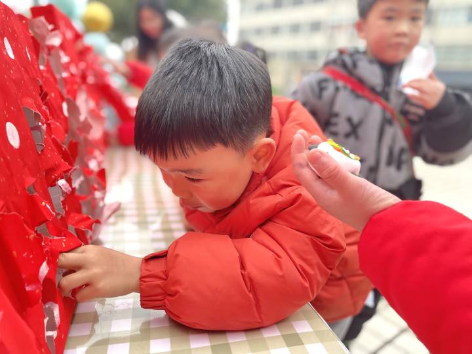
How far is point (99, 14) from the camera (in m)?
1.747
